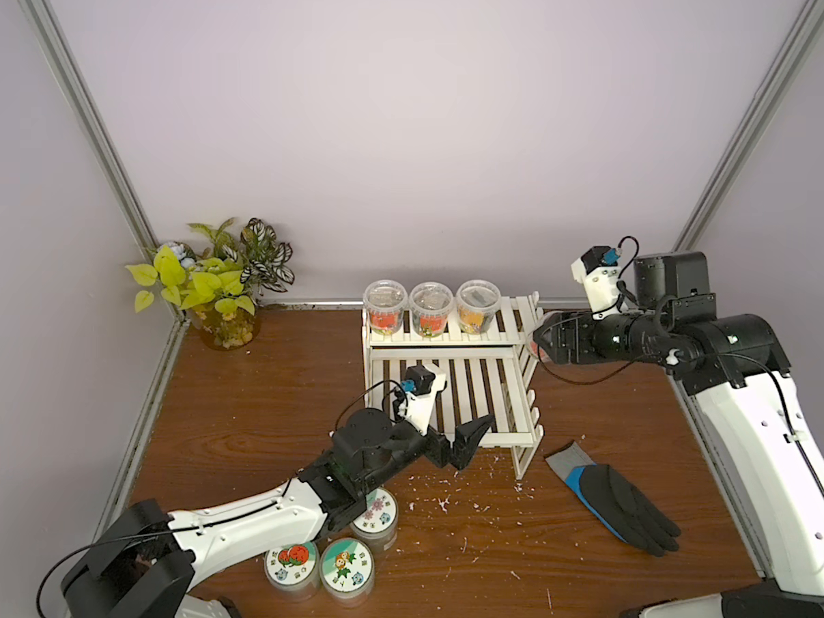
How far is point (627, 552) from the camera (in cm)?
85.5
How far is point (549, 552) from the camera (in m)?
0.86
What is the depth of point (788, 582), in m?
0.41
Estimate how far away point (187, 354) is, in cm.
115.7
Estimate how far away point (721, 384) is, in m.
0.44
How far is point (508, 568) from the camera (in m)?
0.84
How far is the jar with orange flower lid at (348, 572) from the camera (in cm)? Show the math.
Edge pixels: (320, 572), (375, 572)
Real size ≈ 8.5 cm
Apparent size = 375 - 320 = 55 px
Focal length ≈ 490 px
Distance from the camera = focal length · real size / apparent size = 490 · 8.5 / 55 = 75.7 cm
